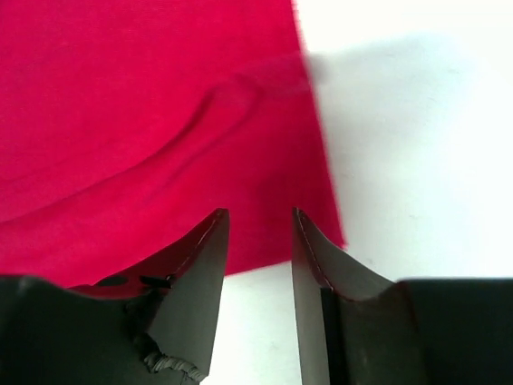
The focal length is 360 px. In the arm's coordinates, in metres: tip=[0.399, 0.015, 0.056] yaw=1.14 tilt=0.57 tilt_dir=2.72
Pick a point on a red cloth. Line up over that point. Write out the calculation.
Red cloth: pixel (150, 104)
Spot straight below the gripper: (262, 183)
Gap right in the image: about -0.057 m
Gap up in the image: about 0.042 m
Image right, in the arm's axes = (cos(yaw), sin(yaw)) = (cos(1.14), sin(1.14)) = (0.418, 0.909)
Image up, in the arm's axes = (-sin(yaw), cos(yaw)) = (-0.909, 0.418)
Move = gap right * image right + gap up * image up = -0.057 * (0.418, 0.909) + 0.042 * (-0.909, 0.418) = (-0.062, -0.034) m
Target = tip + move = (0.399, 0.015) + (-0.062, -0.034) = (0.337, -0.019) m
Length of the move = sqrt((-0.062)^2 + (-0.034)^2) = 0.071 m
Already lined up (within 0.02 m)? 0.071 >= 0.02, so no
